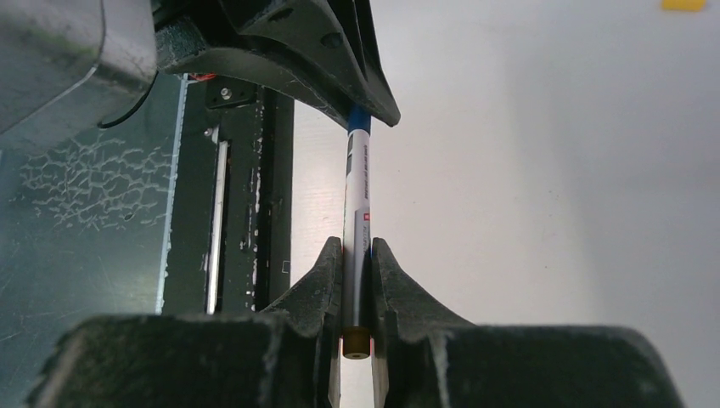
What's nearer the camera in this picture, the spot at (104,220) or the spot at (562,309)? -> spot at (562,309)
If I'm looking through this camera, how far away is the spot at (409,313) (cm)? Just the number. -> 7.8
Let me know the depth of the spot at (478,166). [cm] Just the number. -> 35.9
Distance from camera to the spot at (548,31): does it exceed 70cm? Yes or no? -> No.
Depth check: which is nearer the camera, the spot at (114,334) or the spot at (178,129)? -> spot at (114,334)
